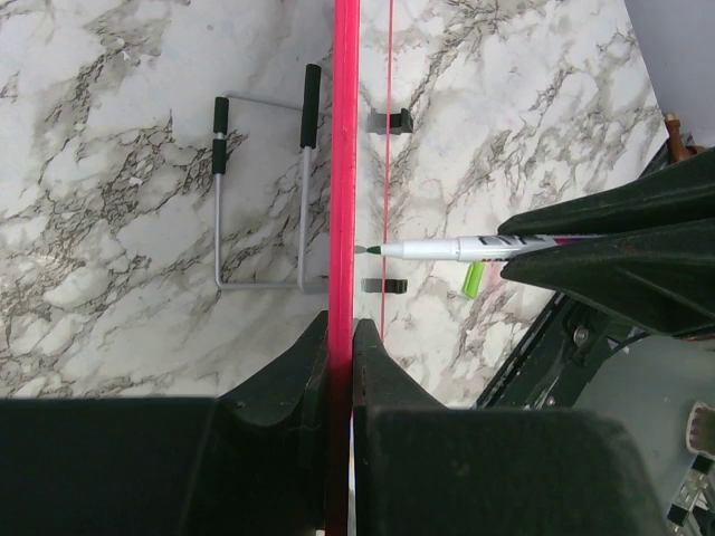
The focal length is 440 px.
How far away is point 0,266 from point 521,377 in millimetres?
526

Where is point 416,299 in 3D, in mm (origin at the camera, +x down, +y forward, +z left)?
(27, 451, -57)

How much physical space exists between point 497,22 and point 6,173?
0.48 metres

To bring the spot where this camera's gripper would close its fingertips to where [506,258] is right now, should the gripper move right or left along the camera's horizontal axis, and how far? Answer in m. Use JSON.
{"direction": "right", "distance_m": 0.061}

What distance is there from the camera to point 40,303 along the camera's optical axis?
0.29 metres

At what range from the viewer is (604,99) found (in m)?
0.59

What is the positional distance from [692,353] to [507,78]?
0.62 metres

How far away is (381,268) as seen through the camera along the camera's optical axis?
414 mm

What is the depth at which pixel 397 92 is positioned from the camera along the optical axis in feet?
1.38

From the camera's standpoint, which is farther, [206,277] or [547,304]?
[547,304]

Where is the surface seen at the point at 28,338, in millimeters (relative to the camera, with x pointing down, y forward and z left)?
(44, 289, 222)

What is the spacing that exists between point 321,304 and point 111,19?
0.859ft

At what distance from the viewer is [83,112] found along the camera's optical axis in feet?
0.96

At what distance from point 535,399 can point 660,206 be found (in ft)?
1.54

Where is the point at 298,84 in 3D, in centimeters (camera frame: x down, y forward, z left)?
(-15.9, 36.6, 5.2)

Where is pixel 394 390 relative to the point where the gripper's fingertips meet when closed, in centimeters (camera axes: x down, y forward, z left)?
(0.4, -6.6, -1.3)

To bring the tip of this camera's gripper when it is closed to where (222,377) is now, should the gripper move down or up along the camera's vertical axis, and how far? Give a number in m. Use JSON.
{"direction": "down", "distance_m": 0.066}

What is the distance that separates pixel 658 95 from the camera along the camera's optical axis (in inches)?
26.55

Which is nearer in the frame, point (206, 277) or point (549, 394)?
point (206, 277)

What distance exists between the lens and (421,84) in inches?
17.07

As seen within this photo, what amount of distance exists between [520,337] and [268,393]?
0.51 m

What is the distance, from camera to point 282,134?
0.36m

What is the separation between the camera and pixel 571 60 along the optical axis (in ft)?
1.79

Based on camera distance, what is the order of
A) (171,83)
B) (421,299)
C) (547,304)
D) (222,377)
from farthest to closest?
(547,304)
(421,299)
(222,377)
(171,83)

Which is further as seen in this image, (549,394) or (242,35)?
(549,394)

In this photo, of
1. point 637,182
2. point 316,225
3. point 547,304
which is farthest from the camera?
point 547,304

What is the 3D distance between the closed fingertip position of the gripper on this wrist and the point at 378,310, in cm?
27.1
